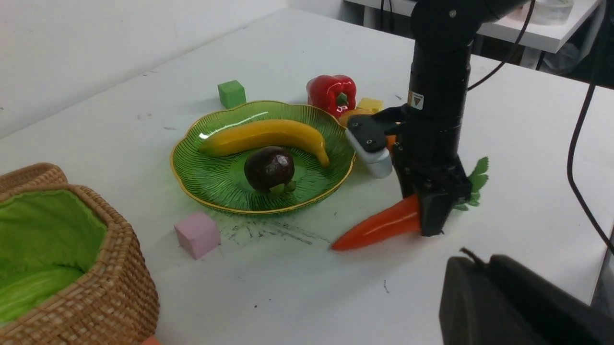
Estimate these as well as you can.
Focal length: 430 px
(1) Relative to the camera, is the point at [175, 326] nearer than the point at [429, 247]?
(A) Yes
(B) No
Solution: A
(2) Range to the point at [226, 178]?
(A) 10.5 cm
(B) 18.8 cm
(C) 59.6 cm
(D) 33.4 cm
Solution: C
(3) How far are the point at [226, 178] and the point at [167, 327] from each other?
(A) 22.4 cm
(B) 5.8 cm
(C) 11.4 cm
Solution: A
(4) Which sits in front relative to the camera, the point at [394, 68] or the point at [421, 155]?
(A) the point at [421, 155]
(B) the point at [394, 68]
Solution: A
(5) Kindly provide the distance between the point at [175, 326] and the point at [421, 155].
(A) 30.2 cm
(B) 17.7 cm
Solution: A
(6) quick check: the point at [57, 65] or the point at [167, 327] closer to cam?
(A) the point at [57, 65]
(B) the point at [167, 327]
Solution: B
(7) Give me the direct distance from the point at [394, 68] to the point at [429, 247].
(A) 46.6 cm
(B) 21.7 cm
(C) 100.1 cm
Solution: A
